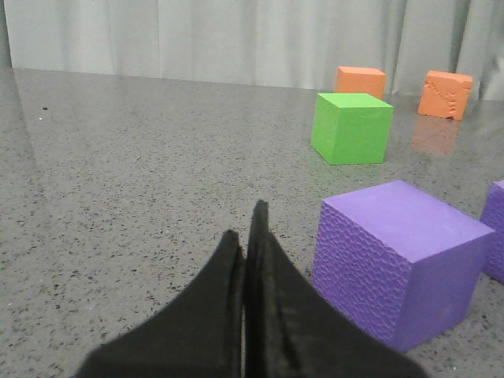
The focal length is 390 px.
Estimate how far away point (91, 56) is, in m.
0.737
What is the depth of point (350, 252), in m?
0.194
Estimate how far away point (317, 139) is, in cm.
43.4
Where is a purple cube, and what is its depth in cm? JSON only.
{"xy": [398, 264], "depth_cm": 16.8}
